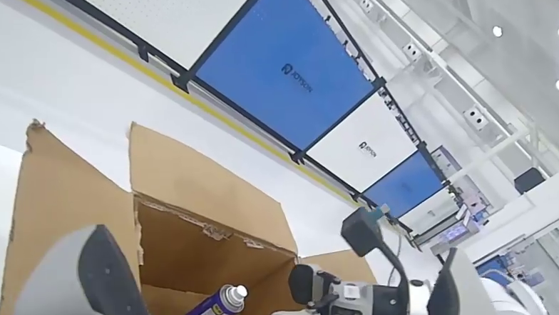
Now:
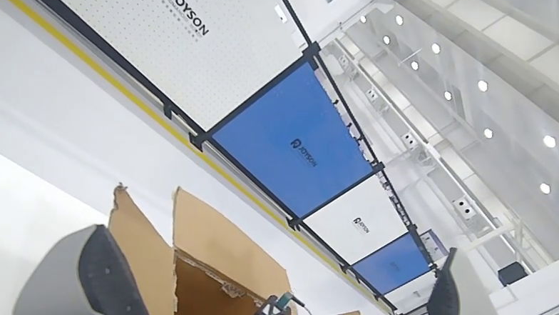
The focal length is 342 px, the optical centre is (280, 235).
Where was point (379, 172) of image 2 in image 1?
[381, 89]
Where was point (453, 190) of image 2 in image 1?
[462, 100]
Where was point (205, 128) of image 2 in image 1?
[187, 66]
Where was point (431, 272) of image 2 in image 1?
[444, 189]
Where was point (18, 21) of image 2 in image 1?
out of view
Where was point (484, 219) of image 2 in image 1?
[497, 127]
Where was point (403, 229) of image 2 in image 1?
[413, 148]
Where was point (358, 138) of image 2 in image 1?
[356, 56]
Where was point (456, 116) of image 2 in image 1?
[461, 15]
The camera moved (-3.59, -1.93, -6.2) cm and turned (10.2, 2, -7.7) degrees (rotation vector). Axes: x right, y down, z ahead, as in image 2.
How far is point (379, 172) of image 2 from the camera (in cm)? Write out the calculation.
Match in image 1: (381, 89)
Lens distortion: small
Without the rotation = (381, 89) rotated by (-10.2, -2, 7.7) degrees = (377, 170)
Shift in x = 377 - 379 = -2 px, too small to triangulate
Depth ~ 343.4 cm
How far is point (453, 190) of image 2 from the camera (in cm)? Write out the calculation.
Match in image 1: (462, 100)
Lens distortion: small
Without the rotation = (462, 100) rotated by (-10.2, -2, 7.7) degrees = (451, 191)
Shift in x = 451 - 453 = -2 px, too small to triangulate
Depth ~ 646.2 cm
